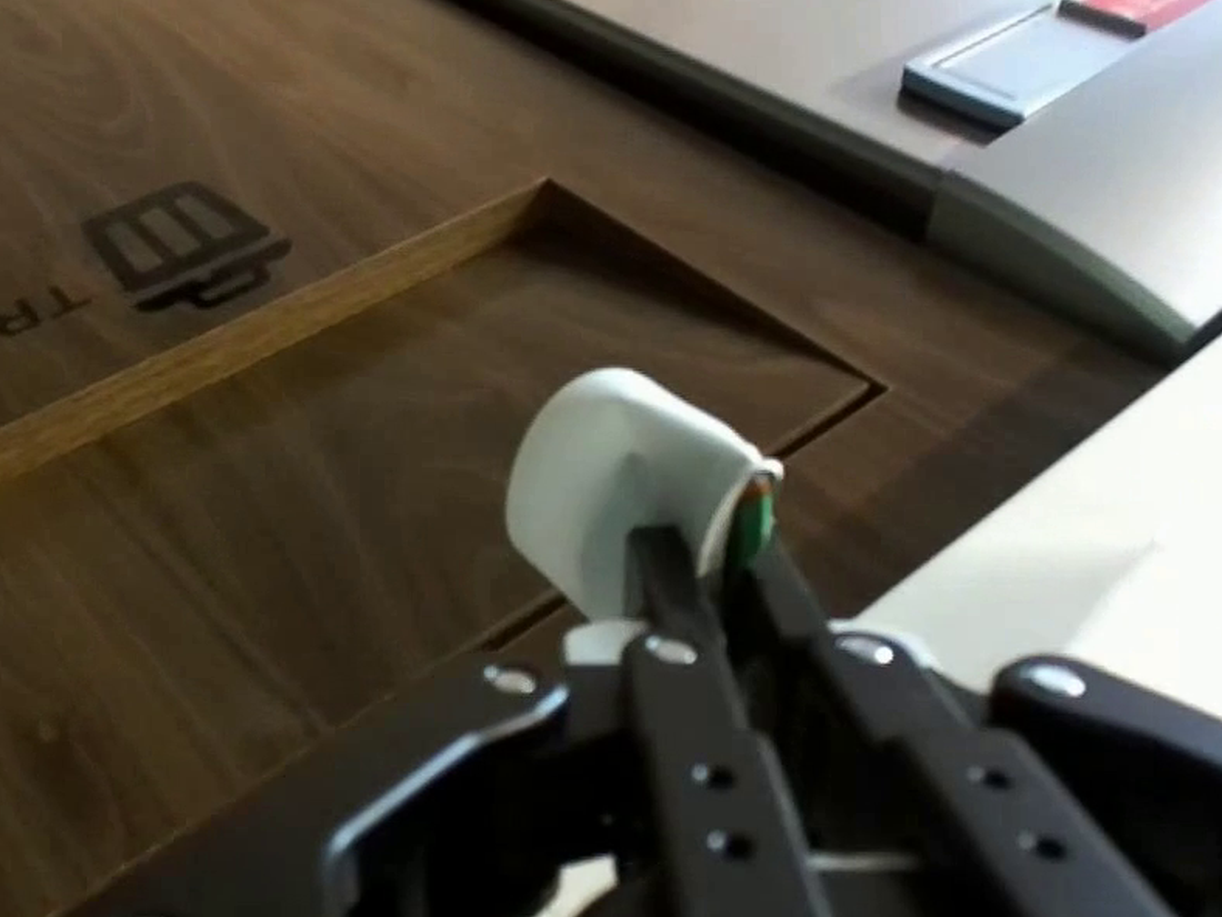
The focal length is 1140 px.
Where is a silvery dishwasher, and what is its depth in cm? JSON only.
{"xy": [1137, 180], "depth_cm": 35.7}
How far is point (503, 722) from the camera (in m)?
0.113
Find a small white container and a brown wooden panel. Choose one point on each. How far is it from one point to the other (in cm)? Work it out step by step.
Small white container: at (596, 469), depth ≈ 17.0 cm
Brown wooden panel: at (34, 632), depth ≈ 29.4 cm
Gap in the image plane ≈ 13.9 cm
Depth gap = 29.4 - 17.0 = 12.4 cm
Distance = √(gap in the image plane² + depth gap²) = √(13.9² + 12.4²) = 18.6 cm
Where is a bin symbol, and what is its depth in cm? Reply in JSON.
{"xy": [182, 239], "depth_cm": 39.9}
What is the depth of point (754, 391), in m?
0.337
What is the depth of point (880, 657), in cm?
12.7
